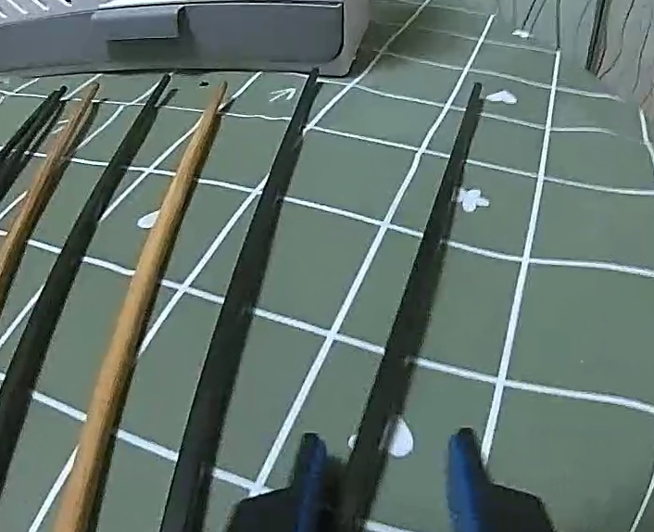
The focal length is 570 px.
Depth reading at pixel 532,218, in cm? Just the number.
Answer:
18.7
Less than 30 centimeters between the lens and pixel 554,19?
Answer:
No
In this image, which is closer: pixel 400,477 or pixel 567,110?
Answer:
pixel 400,477
